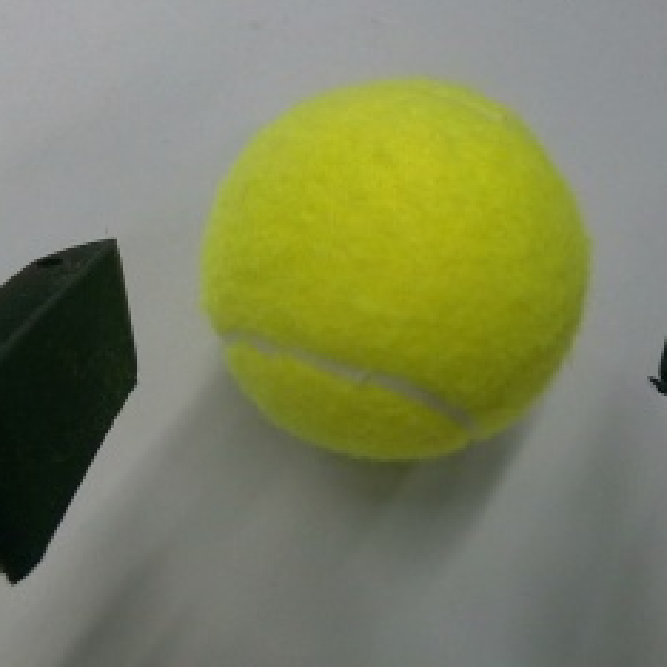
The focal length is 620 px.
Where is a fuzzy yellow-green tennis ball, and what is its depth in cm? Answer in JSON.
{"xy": [397, 269], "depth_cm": 8.0}
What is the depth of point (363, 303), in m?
0.081
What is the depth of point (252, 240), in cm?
8.7
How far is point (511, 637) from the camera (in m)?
0.120
